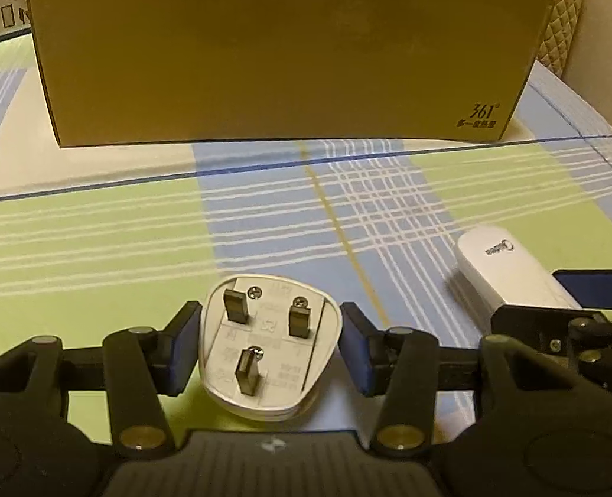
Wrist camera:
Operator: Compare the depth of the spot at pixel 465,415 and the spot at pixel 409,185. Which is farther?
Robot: The spot at pixel 409,185.
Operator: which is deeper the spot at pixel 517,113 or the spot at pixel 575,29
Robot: The spot at pixel 575,29.
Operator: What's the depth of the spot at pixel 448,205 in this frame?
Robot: Approx. 26.9 centimeters.
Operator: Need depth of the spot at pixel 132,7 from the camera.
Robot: Approx. 19.0 centimeters.
